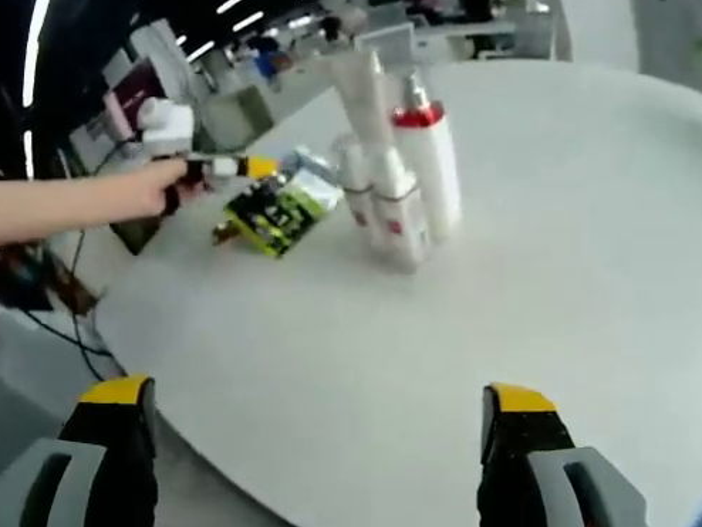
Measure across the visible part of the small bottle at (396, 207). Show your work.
Real size ≈ 3.7 cm
Endpoints: (378, 212), (423, 202)
Size in pixels = √((423 - 378)² + (212 - 202)²) = 46 px
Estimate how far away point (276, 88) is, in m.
2.556
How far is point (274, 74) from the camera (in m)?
2.619
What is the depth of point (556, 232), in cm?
21.5
